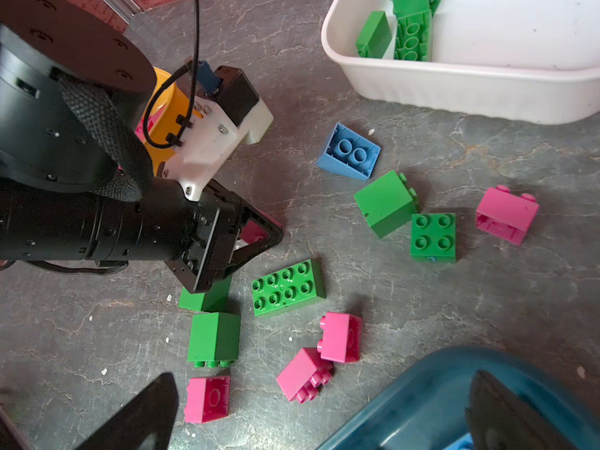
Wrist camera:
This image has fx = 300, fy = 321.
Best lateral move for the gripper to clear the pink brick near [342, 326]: left.
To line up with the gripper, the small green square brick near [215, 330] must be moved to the right in this image.
